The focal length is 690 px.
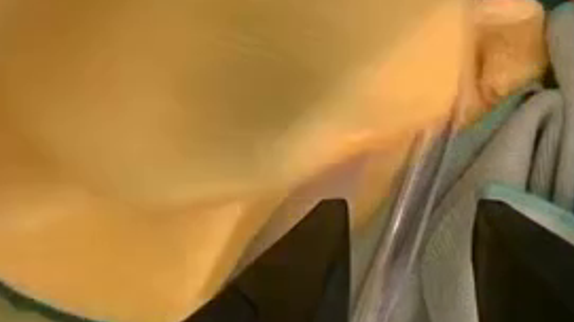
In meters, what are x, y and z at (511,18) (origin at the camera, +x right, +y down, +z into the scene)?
(0.102, -0.065, 0.303)

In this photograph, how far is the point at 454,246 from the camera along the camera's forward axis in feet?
0.878

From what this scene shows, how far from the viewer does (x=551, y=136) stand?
31.0cm

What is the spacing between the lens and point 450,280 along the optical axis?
26.4 centimetres

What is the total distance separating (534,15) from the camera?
312 mm

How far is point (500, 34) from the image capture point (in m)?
0.318

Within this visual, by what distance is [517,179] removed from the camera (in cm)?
29.7

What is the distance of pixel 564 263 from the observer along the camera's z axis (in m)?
0.079

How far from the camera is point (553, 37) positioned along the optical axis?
31.8 cm
